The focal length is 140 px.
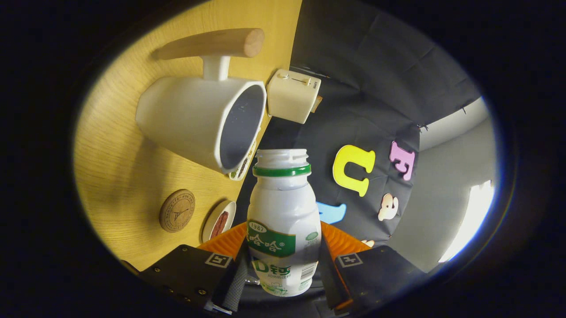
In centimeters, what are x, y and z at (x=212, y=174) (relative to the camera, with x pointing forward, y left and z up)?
(29.4, 16.3, -2.4)

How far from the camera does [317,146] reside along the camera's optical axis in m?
0.73

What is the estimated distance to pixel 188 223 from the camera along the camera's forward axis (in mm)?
210

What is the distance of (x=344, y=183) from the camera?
74.0 centimetres

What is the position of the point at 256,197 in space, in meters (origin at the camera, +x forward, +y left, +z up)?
(0.090, 0.019, -0.024)

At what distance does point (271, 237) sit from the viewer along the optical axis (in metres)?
0.08

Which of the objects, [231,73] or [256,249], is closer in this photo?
[256,249]

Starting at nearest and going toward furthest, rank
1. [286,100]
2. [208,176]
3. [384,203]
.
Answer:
[208,176] < [286,100] < [384,203]

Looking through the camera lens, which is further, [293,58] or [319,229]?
[293,58]

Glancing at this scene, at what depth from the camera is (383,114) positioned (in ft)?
2.48

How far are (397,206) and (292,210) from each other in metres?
1.10

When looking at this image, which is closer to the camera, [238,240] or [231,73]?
[238,240]

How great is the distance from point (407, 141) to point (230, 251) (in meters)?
1.20

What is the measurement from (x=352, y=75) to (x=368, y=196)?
839 millimetres

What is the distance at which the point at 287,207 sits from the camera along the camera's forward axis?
3.28 inches

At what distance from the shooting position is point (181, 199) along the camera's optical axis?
180 mm

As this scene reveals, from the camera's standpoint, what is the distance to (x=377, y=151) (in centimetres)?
75.5

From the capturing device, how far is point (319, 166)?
732 mm

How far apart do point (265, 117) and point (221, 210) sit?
413 millimetres

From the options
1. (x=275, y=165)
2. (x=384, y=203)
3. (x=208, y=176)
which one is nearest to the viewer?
(x=275, y=165)

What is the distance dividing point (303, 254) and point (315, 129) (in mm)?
723

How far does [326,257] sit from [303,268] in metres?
0.03

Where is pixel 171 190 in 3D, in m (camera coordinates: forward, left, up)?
(0.158, 0.163, -0.042)
